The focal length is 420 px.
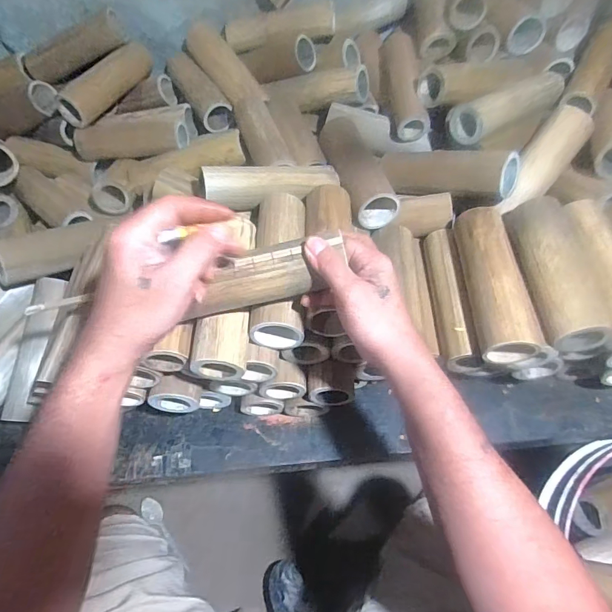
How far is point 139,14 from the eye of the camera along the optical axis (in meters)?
0.707

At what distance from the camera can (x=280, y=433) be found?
1.760 feet

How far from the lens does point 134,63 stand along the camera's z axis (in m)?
0.728

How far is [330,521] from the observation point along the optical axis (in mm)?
977

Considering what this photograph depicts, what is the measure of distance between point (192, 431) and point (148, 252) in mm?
318

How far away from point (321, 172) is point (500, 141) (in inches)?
9.60

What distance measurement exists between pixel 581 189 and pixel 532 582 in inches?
18.51

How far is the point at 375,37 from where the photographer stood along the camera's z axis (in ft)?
2.323

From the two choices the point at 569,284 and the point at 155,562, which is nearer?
the point at 569,284

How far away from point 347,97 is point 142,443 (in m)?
0.577

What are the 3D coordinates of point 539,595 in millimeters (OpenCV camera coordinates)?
(154, 191, 277)

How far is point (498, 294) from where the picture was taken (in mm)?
437

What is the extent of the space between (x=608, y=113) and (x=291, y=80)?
0.458 m

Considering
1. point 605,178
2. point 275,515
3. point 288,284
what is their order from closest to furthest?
point 288,284 < point 605,178 < point 275,515

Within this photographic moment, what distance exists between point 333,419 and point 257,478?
22.7 cm

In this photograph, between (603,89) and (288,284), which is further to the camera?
(603,89)

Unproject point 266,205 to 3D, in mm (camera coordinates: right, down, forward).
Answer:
(-46, -118, 493)

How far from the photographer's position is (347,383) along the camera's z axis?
497 mm

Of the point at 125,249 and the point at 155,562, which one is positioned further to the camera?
the point at 155,562

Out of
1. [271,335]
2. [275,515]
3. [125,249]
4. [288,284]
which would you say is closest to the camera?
[125,249]

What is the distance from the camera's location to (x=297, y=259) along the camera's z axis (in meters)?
0.366

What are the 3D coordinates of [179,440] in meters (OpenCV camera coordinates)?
(-0.159, 0.170, 0.530)

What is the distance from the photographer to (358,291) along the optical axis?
33.0cm
